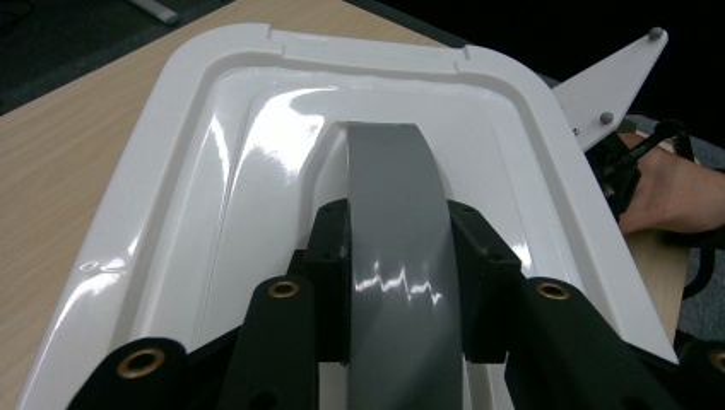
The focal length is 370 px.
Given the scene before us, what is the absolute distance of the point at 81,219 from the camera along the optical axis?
0.31 meters

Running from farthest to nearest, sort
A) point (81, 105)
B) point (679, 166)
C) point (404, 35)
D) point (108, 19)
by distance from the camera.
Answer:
point (108, 19), point (404, 35), point (81, 105), point (679, 166)

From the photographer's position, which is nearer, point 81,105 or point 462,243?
point 462,243

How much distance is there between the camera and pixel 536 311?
6.4cm

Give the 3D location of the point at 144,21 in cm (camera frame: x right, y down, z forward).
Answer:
(-99.3, -83.8, 167.4)

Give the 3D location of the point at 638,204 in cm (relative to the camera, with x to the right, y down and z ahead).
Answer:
(20.7, -0.1, 27.6)

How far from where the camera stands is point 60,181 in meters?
0.33

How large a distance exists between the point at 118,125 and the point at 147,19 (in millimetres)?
1699

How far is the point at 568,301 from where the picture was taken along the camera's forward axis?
0.218 ft

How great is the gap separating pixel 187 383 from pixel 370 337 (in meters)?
0.03

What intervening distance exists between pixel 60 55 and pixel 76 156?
5.291 feet

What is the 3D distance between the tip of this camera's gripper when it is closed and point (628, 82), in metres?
0.19

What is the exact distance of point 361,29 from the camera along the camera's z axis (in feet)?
1.64

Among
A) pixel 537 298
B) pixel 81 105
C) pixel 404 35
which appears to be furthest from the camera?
pixel 404 35

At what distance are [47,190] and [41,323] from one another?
0.12 metres

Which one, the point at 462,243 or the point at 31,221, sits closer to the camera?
the point at 462,243

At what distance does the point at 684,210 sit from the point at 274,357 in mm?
339

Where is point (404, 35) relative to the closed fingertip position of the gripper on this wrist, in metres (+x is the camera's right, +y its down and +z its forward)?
(0.047, -0.237, 0.385)

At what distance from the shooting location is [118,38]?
1.59m

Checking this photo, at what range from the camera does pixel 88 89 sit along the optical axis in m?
0.40

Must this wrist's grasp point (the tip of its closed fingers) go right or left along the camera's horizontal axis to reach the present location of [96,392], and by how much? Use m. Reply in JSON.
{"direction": "left", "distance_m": 0.046}

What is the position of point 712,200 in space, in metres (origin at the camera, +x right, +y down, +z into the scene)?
(0.263, -0.003, 0.277)

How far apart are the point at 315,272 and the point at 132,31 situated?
2006 millimetres

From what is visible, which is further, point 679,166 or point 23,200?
point 23,200

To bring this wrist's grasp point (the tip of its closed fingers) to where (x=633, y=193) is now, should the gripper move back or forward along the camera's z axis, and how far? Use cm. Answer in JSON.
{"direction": "forward", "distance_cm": 14.5}

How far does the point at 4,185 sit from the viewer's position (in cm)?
31.9

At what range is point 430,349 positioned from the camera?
0.08 meters
